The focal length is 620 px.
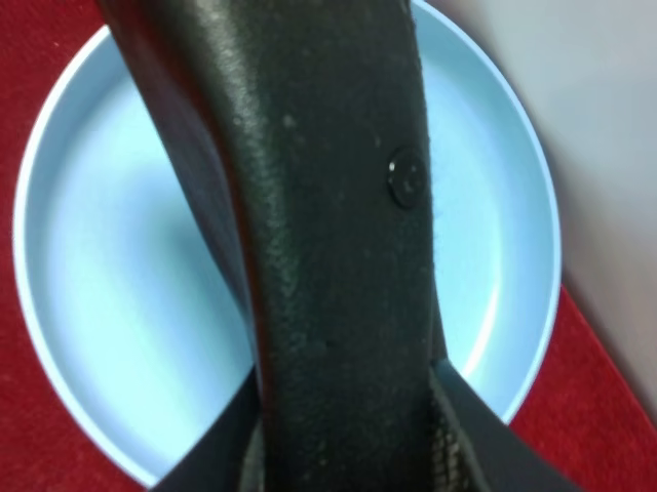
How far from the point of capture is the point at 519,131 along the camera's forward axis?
0.889ft

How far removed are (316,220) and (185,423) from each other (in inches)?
1.74

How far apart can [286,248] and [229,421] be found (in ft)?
0.10

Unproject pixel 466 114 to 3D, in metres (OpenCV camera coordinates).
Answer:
(0.061, -0.060, 0.282)

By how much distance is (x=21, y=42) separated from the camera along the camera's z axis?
0.23m

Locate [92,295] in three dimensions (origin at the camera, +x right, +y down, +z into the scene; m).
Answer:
(-0.083, 0.017, 0.220)

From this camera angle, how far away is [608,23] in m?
0.23

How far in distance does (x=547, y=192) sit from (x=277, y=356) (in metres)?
0.22

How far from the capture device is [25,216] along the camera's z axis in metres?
0.20

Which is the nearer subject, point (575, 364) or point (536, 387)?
point (536, 387)

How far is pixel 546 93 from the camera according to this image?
0.27m

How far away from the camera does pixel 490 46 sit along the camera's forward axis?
0.28m

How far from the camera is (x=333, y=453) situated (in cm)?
8.5

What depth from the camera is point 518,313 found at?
10.85 inches

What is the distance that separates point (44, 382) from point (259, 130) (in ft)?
0.61

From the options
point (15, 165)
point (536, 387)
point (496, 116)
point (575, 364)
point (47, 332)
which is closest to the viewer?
point (536, 387)

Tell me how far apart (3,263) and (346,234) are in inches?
7.23

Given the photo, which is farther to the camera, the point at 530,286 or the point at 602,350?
the point at 602,350

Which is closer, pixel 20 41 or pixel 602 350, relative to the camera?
pixel 20 41

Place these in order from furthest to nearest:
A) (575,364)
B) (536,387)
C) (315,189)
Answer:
(575,364) → (536,387) → (315,189)

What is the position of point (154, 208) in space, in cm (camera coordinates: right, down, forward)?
(-6.7, -1.5, 23.7)

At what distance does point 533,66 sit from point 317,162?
8.70 inches

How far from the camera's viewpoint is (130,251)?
9.18 inches
